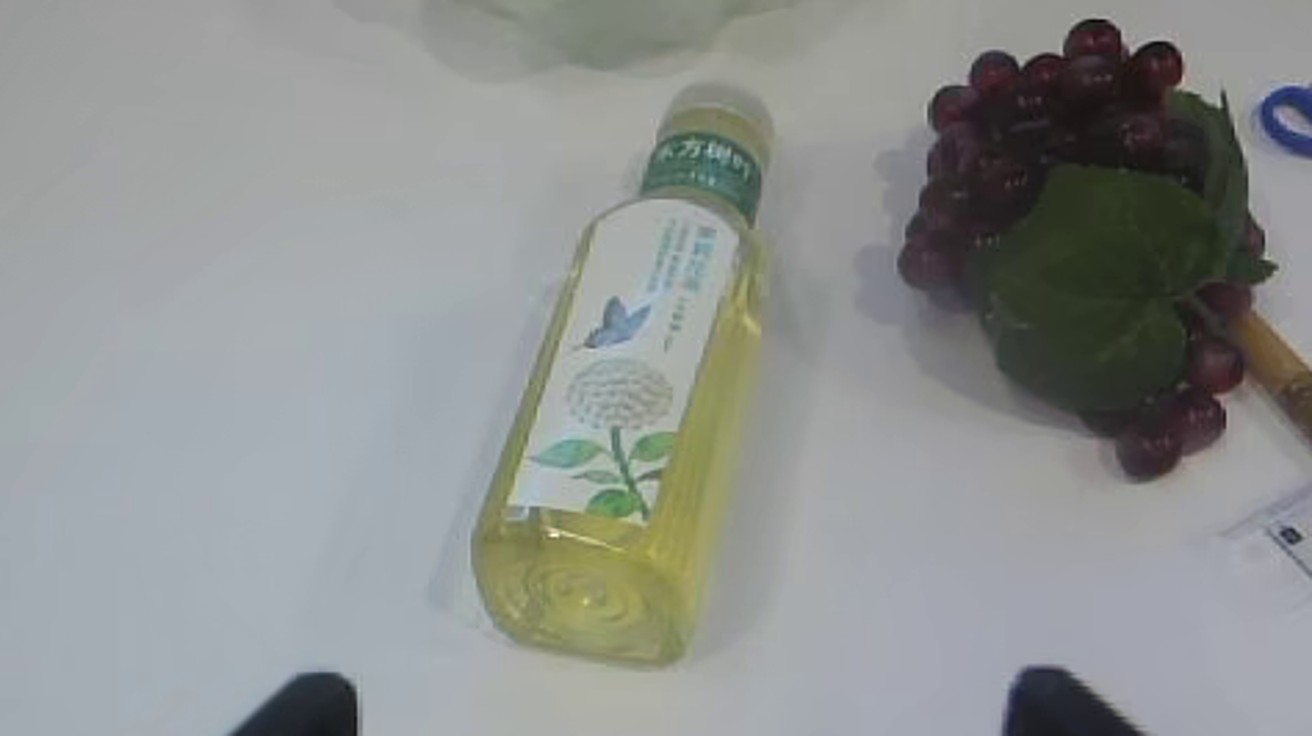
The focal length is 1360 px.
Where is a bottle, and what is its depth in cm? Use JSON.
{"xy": [610, 491], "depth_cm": 35.1}
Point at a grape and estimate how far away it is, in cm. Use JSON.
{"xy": [1213, 361], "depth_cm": 41.8}
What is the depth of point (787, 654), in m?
0.39
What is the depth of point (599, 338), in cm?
38.2
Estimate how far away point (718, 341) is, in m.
0.39
